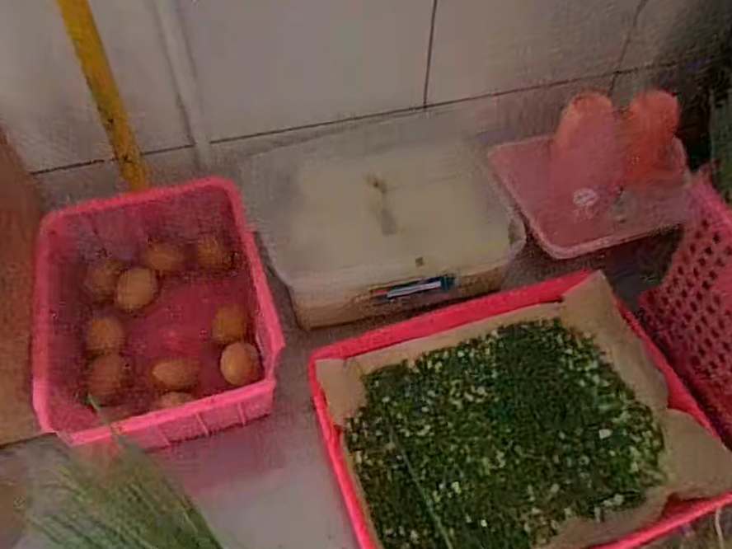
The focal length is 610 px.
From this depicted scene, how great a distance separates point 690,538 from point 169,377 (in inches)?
20.69

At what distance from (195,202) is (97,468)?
322mm

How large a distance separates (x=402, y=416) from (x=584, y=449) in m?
0.189

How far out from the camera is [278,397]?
630 millimetres

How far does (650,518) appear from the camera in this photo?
0.587m

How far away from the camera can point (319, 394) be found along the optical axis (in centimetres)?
63.1

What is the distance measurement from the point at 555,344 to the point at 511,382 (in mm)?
73

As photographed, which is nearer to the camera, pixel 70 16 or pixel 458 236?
pixel 70 16

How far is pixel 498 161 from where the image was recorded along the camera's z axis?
2.718 feet

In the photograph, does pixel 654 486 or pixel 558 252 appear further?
pixel 558 252

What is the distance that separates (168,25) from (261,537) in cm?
53.4

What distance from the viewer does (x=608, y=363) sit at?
0.680 m

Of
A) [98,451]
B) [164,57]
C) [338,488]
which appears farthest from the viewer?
[164,57]

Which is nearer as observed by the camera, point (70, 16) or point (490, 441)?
point (70, 16)

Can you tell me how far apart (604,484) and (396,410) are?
0.219 meters

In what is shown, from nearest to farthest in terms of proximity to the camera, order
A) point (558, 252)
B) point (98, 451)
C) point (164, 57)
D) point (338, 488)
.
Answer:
point (98, 451)
point (338, 488)
point (164, 57)
point (558, 252)

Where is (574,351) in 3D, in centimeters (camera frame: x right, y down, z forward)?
(23.7, 8.8, 69.4)

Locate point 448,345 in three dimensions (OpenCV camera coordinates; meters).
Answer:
(0.093, 0.081, 0.693)

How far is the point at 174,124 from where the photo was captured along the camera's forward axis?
0.730 m

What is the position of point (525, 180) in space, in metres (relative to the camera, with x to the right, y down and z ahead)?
(0.214, -0.127, 0.819)

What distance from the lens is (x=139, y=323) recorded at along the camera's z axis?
0.707 m

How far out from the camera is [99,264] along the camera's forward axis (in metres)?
0.693

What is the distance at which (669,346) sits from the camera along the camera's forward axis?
0.684m
